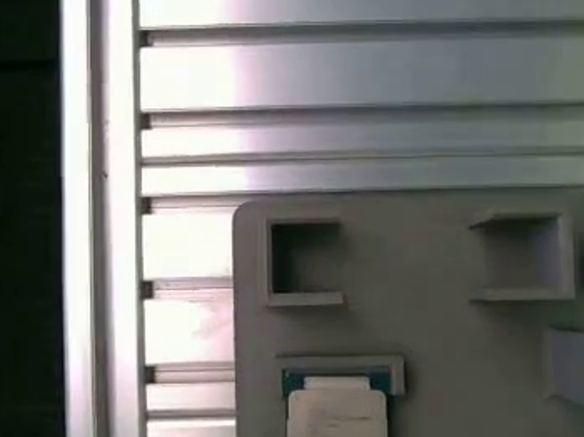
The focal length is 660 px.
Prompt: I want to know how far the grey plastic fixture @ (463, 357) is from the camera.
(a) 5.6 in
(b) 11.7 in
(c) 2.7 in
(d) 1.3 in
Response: b

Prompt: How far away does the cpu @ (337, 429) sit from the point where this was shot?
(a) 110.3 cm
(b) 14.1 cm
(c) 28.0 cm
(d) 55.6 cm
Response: c

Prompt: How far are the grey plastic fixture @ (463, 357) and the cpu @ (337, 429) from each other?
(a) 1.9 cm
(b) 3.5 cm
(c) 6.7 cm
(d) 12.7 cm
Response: c

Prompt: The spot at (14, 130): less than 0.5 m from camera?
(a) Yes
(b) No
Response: b

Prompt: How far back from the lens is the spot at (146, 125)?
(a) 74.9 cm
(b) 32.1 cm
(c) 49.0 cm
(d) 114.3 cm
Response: b

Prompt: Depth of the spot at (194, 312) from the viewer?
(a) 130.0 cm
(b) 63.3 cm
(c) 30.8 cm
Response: c

